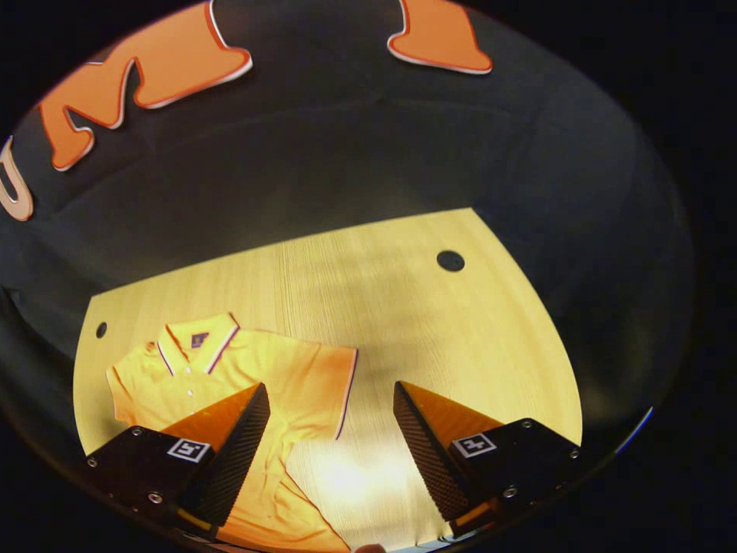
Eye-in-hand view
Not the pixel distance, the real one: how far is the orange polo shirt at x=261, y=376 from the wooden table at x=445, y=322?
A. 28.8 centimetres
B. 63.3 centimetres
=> A
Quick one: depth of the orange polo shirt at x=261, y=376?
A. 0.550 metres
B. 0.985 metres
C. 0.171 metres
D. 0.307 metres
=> D
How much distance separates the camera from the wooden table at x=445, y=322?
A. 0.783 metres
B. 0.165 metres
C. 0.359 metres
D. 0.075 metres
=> C
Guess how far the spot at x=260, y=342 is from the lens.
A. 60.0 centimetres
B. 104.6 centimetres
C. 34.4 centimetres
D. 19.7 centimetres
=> C
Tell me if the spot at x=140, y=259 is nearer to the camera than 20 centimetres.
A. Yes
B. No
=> B
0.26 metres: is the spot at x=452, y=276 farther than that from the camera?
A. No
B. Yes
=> B
